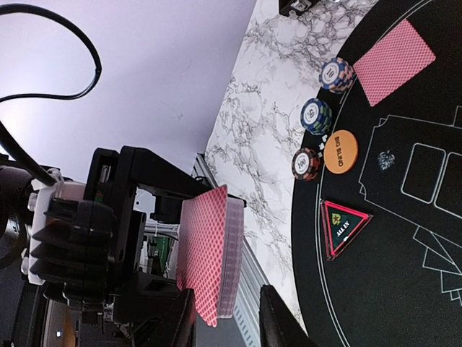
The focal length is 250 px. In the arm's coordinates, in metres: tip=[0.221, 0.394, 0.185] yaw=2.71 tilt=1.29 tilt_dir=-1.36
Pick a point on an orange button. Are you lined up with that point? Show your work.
Orange button: pixel (341, 151)
Going straight down, the gripper lands at: (407, 266)
Error right in the picture ≈ -0.047 m
Error up in the picture ≈ 0.131 m
Picture right, in the arm's axes = (cos(yaw), sin(yaw)) = (cos(2.71), sin(2.71)) = (-0.908, 0.418)
Picture up, in the arm's axes = (-sin(yaw), cos(yaw)) = (-0.418, -0.908)
Move = error right × picture right + error up × picture up = -0.047 × (-0.908, 0.418) + 0.131 × (-0.418, -0.908) = (-0.012, -0.139) m
New position = tip + move = (0.221, 0.394) + (-0.012, -0.139) = (0.209, 0.255) m
Distance to move = √((-0.012)² + (-0.139)²) = 0.140 m
Lined up (within 0.02 m)? 0.140 ≥ 0.02, so no
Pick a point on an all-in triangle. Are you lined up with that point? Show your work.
All-in triangle: pixel (343, 222)
Going straight down, the gripper lands at: (407, 266)
Error right in the picture ≈ -0.061 m
Error up in the picture ≈ 0.057 m
Picture right, in the arm's axes = (cos(yaw), sin(yaw)) = (cos(2.71), sin(2.71)) = (-0.908, 0.418)
Picture up, in the arm's axes = (-sin(yaw), cos(yaw)) = (-0.418, -0.908)
Move = error right × picture right + error up × picture up = -0.061 × (-0.908, 0.418) + 0.057 × (-0.418, -0.908) = (0.032, -0.077) m
New position = tip + move = (0.221, 0.394) + (0.032, -0.077) = (0.253, 0.317) m
Distance to move = √(0.032² + (-0.077)²) = 0.083 m
Lined up (within 0.02 m)? 0.083 ≥ 0.02, so no
